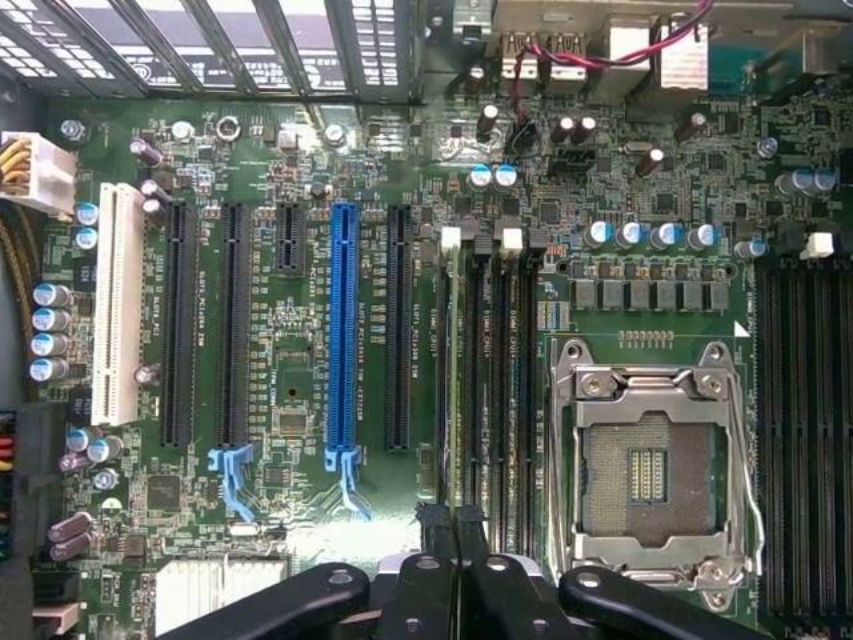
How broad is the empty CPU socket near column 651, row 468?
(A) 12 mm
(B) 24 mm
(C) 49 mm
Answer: (C)
